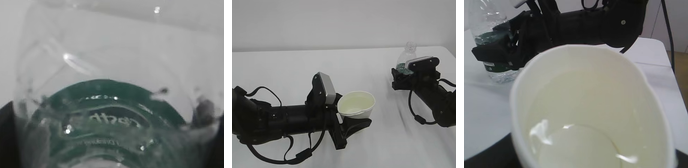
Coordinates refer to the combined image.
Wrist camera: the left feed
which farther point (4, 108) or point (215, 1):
point (215, 1)
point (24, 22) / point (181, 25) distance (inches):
7.2
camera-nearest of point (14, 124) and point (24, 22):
point (14, 124)
